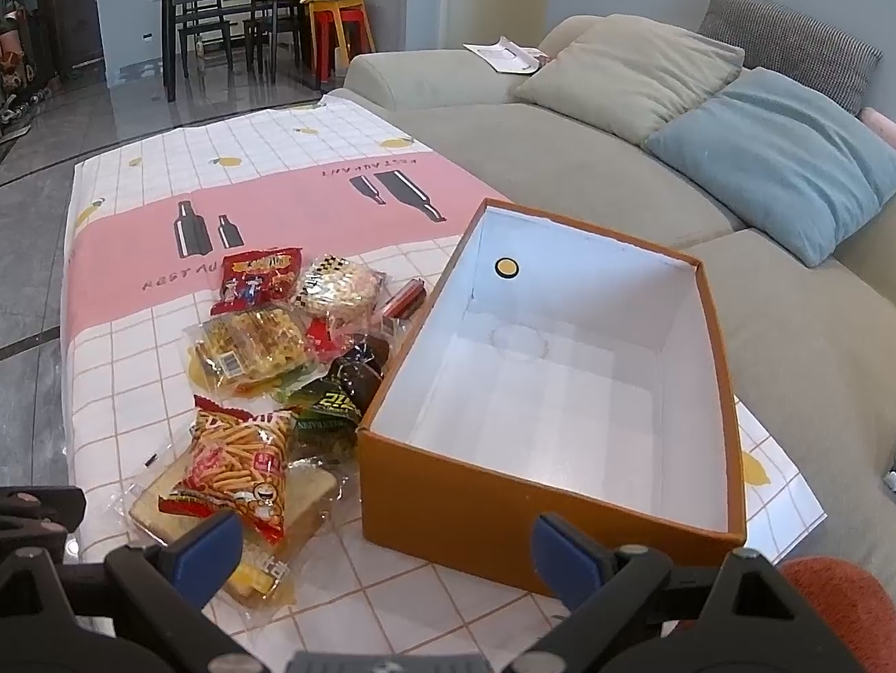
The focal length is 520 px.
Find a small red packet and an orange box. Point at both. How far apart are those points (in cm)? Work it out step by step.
Small red packet: pixel (253, 277), depth ~ 50.2 cm
Orange box: pixel (559, 374), depth ~ 45.0 cm
Difference across the image ~ 30.8 cm
Depth difference = 50.2 - 45.0 = 5.2 cm
Straight-line distance = sqrt(difference across the image**2 + depth difference**2) = sqrt(30.8**2 + 5.2**2) = 31.2 cm
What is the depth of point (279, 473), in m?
0.312
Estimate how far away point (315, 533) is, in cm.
33.6
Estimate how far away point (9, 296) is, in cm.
120.5
